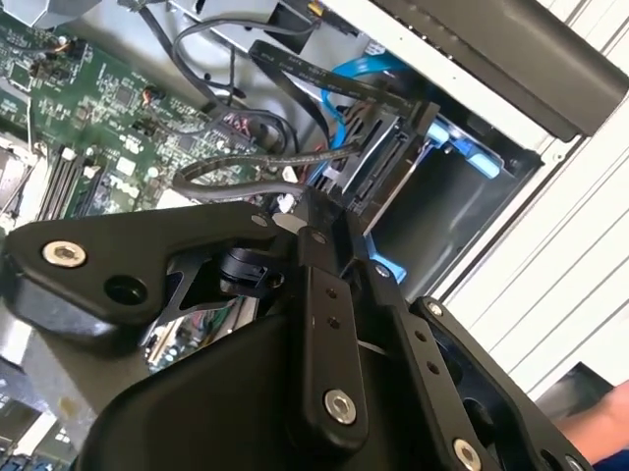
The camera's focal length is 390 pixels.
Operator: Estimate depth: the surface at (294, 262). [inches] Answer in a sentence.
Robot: From the lens, the surface at (294, 262) is about 4.2 inches away.
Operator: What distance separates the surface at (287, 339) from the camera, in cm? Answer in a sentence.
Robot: From the lens, the surface at (287, 339) is about 8.4 centimeters away.
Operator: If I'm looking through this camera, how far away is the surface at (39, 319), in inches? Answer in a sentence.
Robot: The camera is separated from the surface at (39, 319) by 2.5 inches.
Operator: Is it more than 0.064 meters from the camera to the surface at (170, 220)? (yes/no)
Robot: yes
